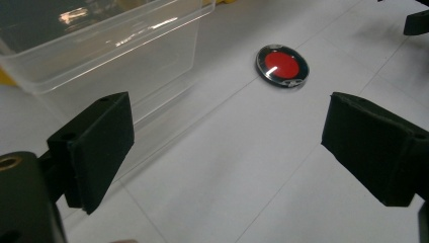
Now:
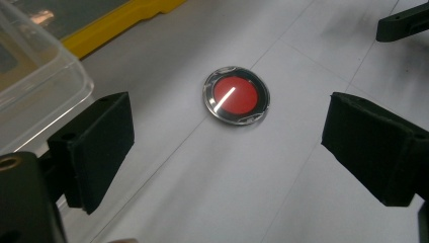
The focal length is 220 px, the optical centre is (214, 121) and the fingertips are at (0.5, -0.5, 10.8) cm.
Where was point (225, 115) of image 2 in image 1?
[272, 77]
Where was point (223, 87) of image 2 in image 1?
[272, 58]
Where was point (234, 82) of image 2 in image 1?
[281, 56]
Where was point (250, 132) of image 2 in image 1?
[291, 94]
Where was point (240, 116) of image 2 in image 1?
[285, 79]
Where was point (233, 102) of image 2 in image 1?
[279, 69]
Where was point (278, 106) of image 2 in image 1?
[314, 80]
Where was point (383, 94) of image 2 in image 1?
[407, 86]
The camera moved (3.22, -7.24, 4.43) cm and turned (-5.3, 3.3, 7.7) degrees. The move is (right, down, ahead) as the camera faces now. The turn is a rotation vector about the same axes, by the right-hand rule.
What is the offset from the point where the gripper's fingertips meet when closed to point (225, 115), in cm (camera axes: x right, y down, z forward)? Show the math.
In image 1: (272, 77)
Lens distortion: small
Corrected for the turn = (272, 77) rotated by (5.3, -3.3, -7.7) degrees = (252, 49)
Shift in y = 49 - 115 = -66 px
Pixels from centre = 49 - 121 = -72 px
Depth = (focal length * move down - pixels from centre * move ahead) / shift = (220 * (-7.24) - (-72) * 4.43) / (-66) = (-1592.8 - (-318.96)) / (-66) = -1273.84 / (-66) = 19.3 cm
Right of the camera = (x - centre x) * depth / focal length = (225 - 214) * 19.3 / 220 = 1.0 cm
Down from the camera = (y - centre y) * depth / focal length = (115 - 121) * 19.3 / 220 = -0.5 cm
From the fingertips = (right, down, depth) - fingertips = (1.0, -0.5, 19.3) - (0.5, -0.5, 10.8) = (0.5, 0.0, 8.5) cm
Is that point where the fingertips would close? no
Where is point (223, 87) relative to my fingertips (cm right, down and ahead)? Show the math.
In image 1: (272, 58)
Lens distortion: small
Corrected for the turn = (272, 58) rotated by (5.3, -3.3, -7.7) degrees = (250, 30)
Shift in y = 30 - 87 = -57 px
Pixels from centre = 30 - 121 = -91 px
Depth = (focal length * move down - pixels from centre * move ahead) / shift = (220 * (-7.24) - (-91) * 4.43) / (-57) = (-1592.8 - (-403.13)) / (-57) = -1189.67 / (-57) = 20.9 cm
Right of the camera = (x - centre x) * depth / focal length = (223 - 214) * 20.9 / 220 = 0.9 cm
Down from the camera = (y - centre y) * depth / focal length = (87 - 121) * 20.9 / 220 = -3.2 cm
From the fingertips = (right, down, depth) - fingertips = (0.9, -3.2, 20.9) - (0.5, -0.5, 10.8) = (0.4, -2.7, 10.1) cm
Is that point where the fingertips would close? no
